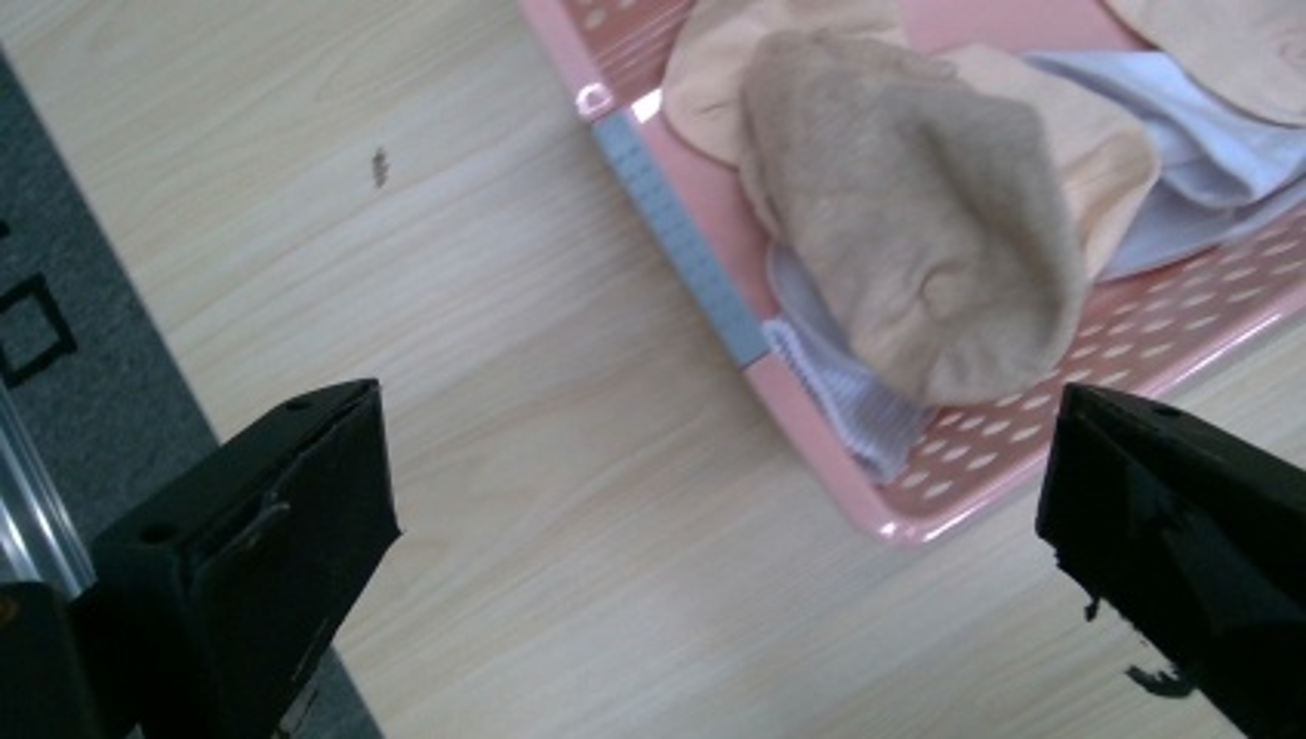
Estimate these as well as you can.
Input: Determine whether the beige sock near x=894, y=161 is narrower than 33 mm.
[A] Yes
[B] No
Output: B
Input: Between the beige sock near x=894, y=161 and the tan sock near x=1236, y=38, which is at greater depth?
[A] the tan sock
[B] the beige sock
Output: A
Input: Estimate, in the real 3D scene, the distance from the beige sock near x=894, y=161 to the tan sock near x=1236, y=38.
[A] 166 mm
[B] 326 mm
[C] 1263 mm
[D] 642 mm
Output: A
